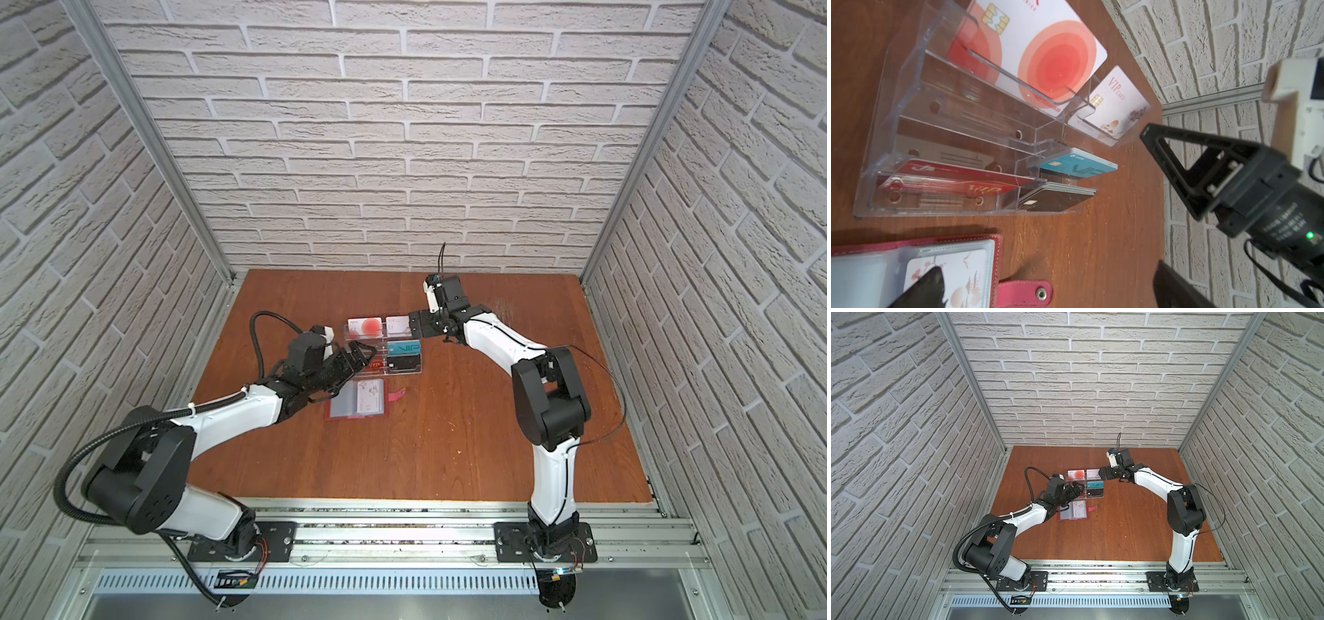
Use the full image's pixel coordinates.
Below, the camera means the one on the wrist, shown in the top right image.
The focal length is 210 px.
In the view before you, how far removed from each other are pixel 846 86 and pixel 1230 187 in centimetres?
25.7

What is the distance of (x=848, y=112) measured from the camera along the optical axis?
10.8 centimetres

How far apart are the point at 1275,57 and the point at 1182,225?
47.0 centimetres

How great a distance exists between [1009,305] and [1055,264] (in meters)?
0.075

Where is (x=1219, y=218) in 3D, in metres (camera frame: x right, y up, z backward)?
(0.112, -0.049, -0.188)

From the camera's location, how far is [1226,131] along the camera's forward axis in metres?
0.715

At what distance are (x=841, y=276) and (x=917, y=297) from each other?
71 millimetres

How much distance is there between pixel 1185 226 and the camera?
704 millimetres

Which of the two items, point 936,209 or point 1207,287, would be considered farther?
point 1207,287

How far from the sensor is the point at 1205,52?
0.574 m

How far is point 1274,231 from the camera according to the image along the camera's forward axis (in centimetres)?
19.4

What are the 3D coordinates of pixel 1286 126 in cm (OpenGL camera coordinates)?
(16.5, 2.1, -19.4)

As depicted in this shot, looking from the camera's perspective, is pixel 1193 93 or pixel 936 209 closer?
pixel 936 209

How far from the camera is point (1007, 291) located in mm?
190

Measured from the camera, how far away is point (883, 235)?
0.389 feet

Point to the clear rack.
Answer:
[889,139]

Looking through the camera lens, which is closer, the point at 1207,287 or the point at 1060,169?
the point at 1060,169

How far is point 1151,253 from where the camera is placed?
0.560m
